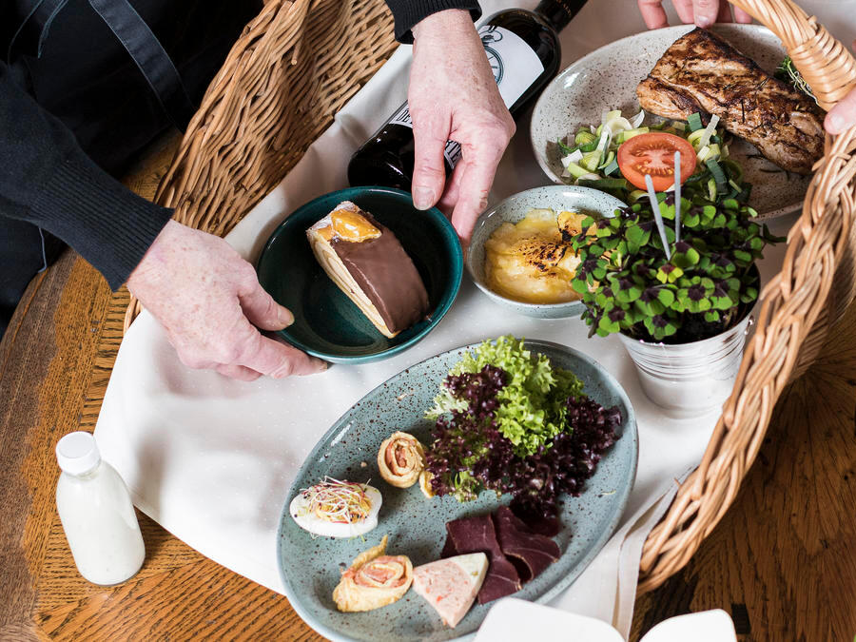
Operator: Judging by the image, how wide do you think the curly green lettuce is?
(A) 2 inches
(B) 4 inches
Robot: B
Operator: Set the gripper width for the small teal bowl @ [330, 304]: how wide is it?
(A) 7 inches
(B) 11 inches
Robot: A
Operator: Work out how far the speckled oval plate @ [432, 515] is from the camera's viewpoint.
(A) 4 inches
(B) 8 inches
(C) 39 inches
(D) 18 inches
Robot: C
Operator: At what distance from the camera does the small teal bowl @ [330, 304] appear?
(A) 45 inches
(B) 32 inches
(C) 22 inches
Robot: A
